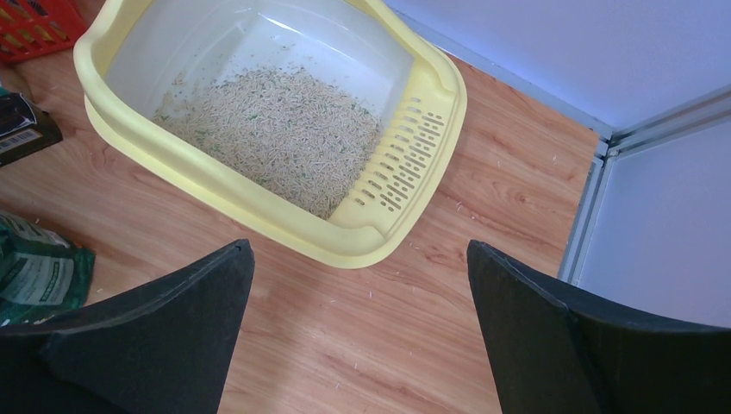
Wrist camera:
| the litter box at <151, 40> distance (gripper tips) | 39.3 centimeters |
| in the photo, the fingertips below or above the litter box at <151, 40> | below |
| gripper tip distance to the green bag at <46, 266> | 34.0 centimeters |
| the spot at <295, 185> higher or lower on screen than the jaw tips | higher |
